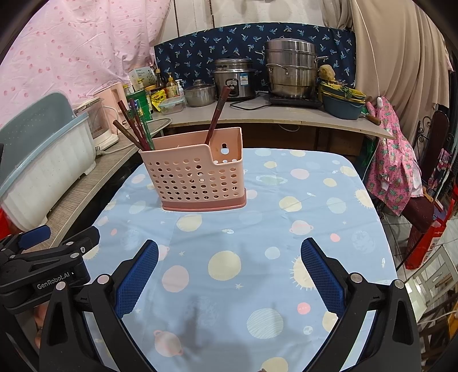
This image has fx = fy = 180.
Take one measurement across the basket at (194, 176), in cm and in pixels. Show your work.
Actual span ≈ 15.8 cm
Edge pixels: (189, 132), (198, 211)
Span in the image = √((198 - 189)² + (211 - 132)²) = 80 px
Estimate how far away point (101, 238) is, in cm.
31.9
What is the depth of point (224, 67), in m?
0.797
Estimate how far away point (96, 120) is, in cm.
53.0
